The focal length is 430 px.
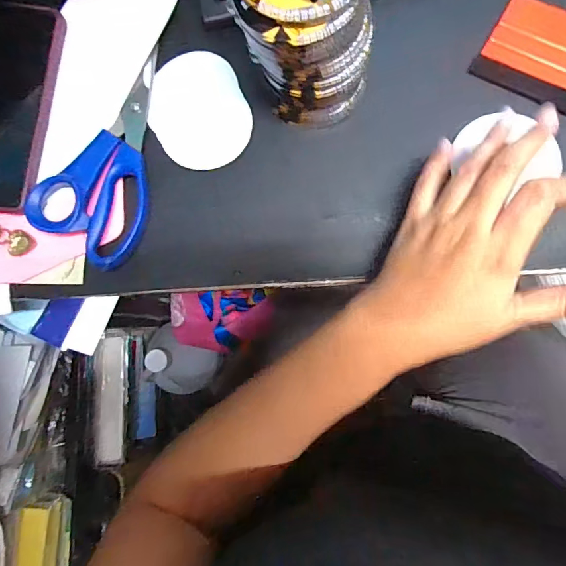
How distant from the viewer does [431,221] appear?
0.263 metres

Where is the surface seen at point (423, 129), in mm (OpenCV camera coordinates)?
(113, -124, 342)

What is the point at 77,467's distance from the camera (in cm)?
65.5

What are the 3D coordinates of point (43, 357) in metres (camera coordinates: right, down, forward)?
(-0.291, 0.089, 0.525)

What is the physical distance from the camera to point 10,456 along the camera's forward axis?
0.487 meters

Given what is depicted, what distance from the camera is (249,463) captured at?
0.304 metres

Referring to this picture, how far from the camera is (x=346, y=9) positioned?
8.77 inches

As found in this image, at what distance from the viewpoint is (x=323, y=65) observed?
256 millimetres

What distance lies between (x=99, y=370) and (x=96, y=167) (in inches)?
21.56

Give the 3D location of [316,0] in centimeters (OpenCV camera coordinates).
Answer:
(1.8, -14.9, 21.8)

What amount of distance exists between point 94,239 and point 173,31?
18.2cm

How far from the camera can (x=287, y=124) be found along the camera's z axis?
0.330 meters

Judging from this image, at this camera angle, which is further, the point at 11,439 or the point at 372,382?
the point at 11,439

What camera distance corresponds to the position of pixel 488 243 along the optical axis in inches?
9.31

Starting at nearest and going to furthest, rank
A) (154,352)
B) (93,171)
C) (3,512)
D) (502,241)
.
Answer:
(502,241), (93,171), (3,512), (154,352)

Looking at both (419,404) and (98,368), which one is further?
(98,368)

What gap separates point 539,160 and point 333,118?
0.489 feet

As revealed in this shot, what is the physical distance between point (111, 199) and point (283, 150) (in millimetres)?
140

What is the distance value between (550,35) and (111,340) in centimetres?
75.1

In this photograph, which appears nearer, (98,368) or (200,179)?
(200,179)

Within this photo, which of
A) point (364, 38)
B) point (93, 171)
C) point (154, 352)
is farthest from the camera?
point (154, 352)

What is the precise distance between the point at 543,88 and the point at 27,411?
604 millimetres

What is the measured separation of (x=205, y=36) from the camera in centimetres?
33.9
